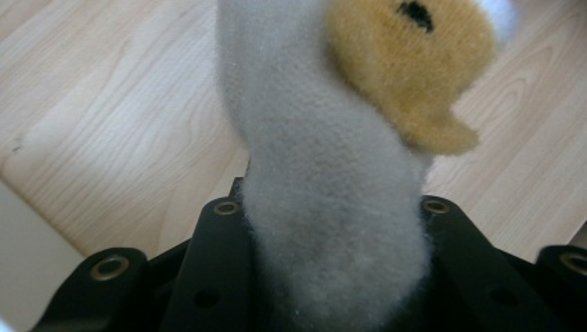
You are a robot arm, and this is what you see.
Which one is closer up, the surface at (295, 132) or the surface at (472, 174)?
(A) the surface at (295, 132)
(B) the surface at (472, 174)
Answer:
(A) the surface at (295, 132)
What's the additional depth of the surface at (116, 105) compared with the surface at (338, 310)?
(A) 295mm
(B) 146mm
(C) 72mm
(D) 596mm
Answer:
(B) 146mm
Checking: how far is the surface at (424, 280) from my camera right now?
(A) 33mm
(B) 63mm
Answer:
(B) 63mm
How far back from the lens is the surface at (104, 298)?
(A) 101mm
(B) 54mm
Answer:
(B) 54mm
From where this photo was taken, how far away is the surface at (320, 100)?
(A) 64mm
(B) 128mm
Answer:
(A) 64mm
